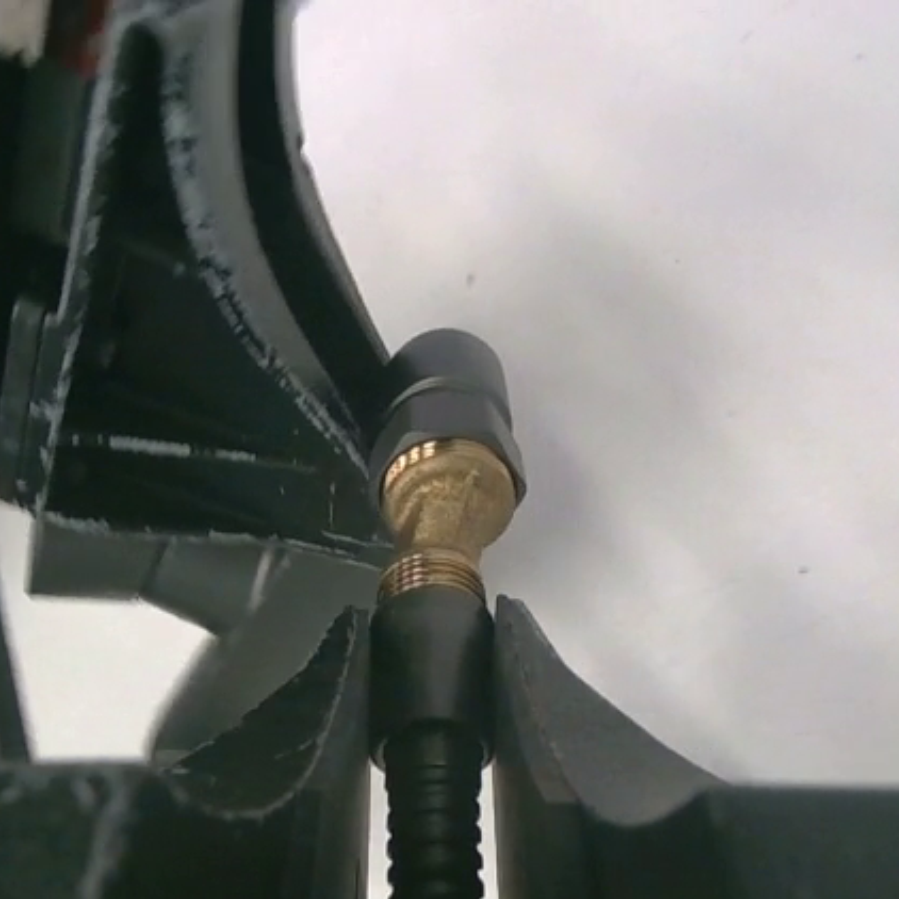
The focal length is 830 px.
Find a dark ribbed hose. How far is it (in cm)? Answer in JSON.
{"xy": [433, 761], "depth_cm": 11.9}
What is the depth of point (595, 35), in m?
0.389
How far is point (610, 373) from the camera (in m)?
0.305
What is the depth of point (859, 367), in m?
0.265
